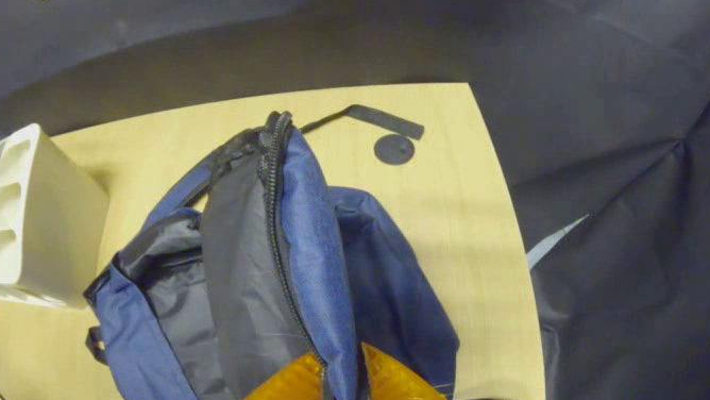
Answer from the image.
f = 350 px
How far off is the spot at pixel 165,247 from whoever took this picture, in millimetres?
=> 375 millimetres.
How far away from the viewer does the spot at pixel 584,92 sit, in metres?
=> 0.472 metres.
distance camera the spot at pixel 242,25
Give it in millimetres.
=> 410 millimetres.
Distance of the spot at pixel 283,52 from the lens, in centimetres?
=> 47.6 centimetres.
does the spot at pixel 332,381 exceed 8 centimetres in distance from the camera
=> Yep.
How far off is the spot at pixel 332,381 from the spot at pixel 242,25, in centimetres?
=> 48.2 centimetres.
